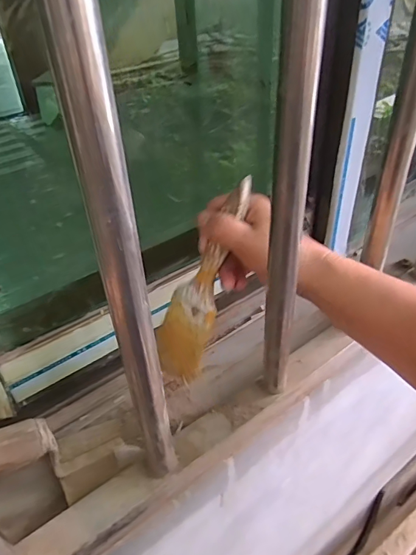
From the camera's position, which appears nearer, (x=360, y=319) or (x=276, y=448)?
(x=360, y=319)

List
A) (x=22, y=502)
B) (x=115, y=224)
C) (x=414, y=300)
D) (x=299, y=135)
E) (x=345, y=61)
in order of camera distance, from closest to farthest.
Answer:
1. (x=115, y=224)
2. (x=299, y=135)
3. (x=414, y=300)
4. (x=22, y=502)
5. (x=345, y=61)

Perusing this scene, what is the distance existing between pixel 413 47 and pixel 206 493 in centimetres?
38.6

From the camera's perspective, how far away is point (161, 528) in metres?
0.356

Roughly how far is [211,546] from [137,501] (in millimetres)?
196

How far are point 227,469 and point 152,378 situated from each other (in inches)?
6.70

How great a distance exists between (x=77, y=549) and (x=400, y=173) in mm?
363

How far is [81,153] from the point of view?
17.4 cm

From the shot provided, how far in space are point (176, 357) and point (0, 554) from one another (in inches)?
7.19

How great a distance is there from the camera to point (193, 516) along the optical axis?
39.3 centimetres

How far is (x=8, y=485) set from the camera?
1.185 ft

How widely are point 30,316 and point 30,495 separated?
0.147m

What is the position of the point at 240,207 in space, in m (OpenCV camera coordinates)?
(0.026, -0.056, 0.342)

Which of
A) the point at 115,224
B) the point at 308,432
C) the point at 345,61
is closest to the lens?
the point at 115,224

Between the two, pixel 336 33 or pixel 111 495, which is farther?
pixel 336 33

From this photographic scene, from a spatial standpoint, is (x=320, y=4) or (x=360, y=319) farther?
(x=360, y=319)

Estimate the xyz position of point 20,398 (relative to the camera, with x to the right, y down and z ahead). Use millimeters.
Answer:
(-169, 109, 389)

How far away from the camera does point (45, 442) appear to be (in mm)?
321

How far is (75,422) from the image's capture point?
39.8 centimetres

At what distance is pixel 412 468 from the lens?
3.389 feet

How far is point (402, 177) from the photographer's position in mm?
338

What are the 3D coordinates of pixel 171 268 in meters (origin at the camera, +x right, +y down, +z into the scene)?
(-0.037, -0.009, 0.437)

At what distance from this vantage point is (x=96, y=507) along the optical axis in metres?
0.314
